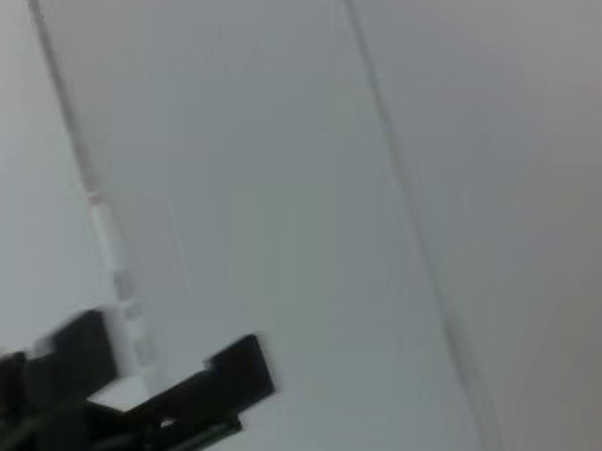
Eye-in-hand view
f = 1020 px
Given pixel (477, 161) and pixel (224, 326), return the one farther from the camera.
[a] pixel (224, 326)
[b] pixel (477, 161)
a
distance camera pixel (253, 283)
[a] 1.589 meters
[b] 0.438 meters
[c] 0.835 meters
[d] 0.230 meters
c
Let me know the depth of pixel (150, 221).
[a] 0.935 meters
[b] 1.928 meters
a
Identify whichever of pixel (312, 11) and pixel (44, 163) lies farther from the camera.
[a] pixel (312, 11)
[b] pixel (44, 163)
b
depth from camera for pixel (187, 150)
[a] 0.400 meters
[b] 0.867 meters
b
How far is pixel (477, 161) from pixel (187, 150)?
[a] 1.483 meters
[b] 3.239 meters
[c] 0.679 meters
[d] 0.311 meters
d
